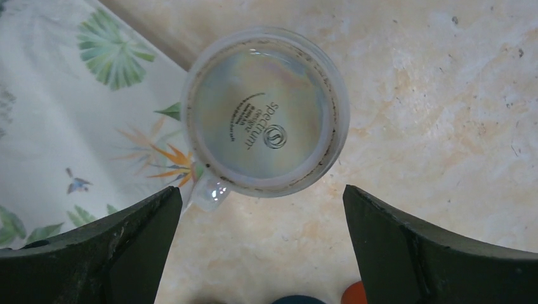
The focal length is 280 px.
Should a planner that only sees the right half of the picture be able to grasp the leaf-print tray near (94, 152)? no
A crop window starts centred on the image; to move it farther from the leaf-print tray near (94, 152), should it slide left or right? right
